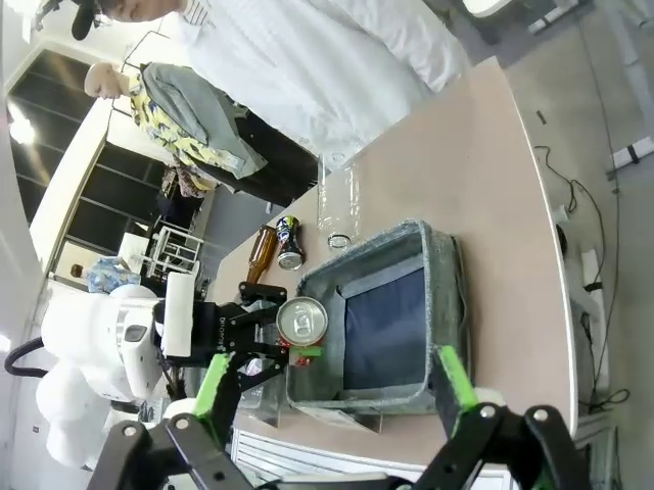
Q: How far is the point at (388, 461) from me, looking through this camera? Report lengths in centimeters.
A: 44.5 cm.
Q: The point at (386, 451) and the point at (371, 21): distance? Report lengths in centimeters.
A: 67.8 cm.
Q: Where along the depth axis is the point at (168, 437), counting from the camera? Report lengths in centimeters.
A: 9.1 cm.
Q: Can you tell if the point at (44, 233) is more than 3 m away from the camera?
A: Yes.
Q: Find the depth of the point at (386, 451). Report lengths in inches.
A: 17.9 in.
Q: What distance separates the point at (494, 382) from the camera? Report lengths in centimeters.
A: 36.7 cm.
